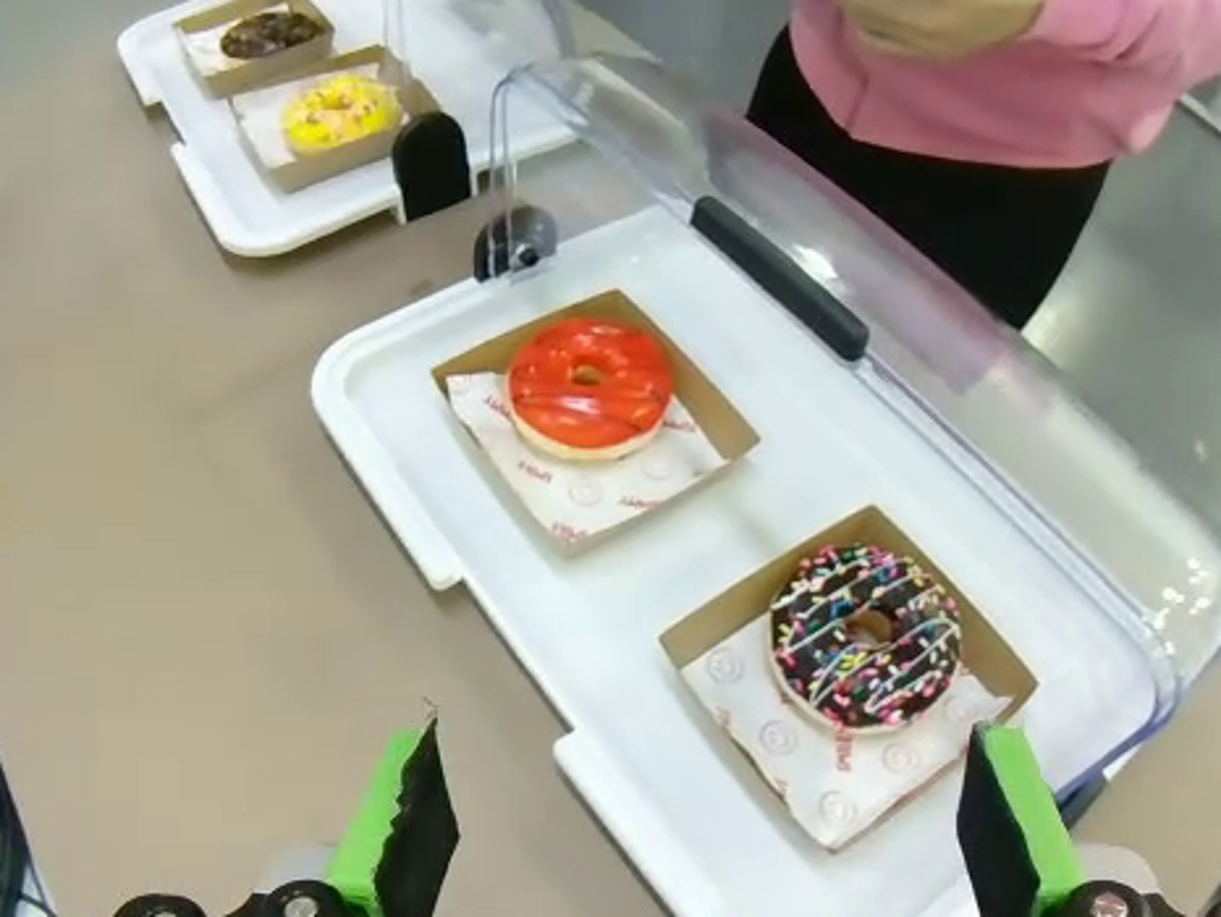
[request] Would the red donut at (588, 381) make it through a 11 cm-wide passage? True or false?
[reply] true
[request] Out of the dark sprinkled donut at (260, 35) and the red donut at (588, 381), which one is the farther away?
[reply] The dark sprinkled donut is further.
